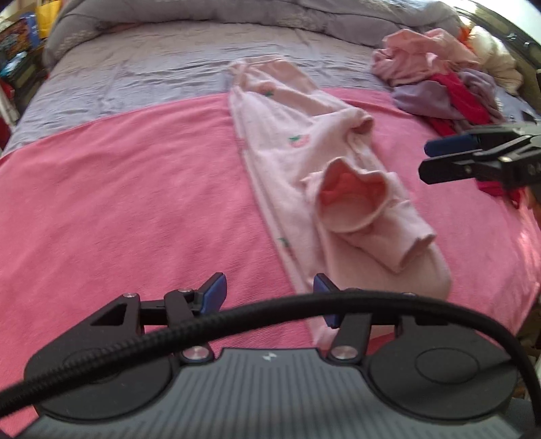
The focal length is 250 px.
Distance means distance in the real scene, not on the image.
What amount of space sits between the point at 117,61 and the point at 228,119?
39.2 centimetres

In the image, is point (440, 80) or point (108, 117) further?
point (440, 80)

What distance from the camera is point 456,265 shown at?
260 mm

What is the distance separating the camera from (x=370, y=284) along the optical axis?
19.6 cm

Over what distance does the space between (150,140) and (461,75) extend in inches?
24.85

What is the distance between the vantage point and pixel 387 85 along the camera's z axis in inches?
22.00

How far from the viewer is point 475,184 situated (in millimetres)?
386

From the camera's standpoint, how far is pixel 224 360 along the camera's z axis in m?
0.056

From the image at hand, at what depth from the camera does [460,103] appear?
1.309ft

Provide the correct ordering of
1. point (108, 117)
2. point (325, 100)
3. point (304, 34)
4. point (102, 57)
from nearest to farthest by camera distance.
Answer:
point (108, 117), point (325, 100), point (102, 57), point (304, 34)

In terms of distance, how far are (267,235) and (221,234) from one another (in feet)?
0.145

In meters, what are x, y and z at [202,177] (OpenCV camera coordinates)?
(-0.077, -0.046, 0.268)

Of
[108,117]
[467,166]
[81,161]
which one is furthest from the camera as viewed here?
[108,117]

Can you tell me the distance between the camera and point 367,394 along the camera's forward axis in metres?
0.045

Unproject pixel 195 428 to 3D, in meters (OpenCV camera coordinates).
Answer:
(-0.015, 0.042, 0.036)

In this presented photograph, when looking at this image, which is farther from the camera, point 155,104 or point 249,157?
point 155,104

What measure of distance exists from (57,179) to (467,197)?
2.062ft

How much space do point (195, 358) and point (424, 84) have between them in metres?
0.622

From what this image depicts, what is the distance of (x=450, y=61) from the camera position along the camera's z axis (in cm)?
41.0

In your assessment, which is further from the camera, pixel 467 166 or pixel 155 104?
pixel 155 104

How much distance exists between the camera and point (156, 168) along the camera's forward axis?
266 millimetres

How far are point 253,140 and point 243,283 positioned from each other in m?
0.176

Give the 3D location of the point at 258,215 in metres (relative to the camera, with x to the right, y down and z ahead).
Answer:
(-0.013, -0.004, 0.252)
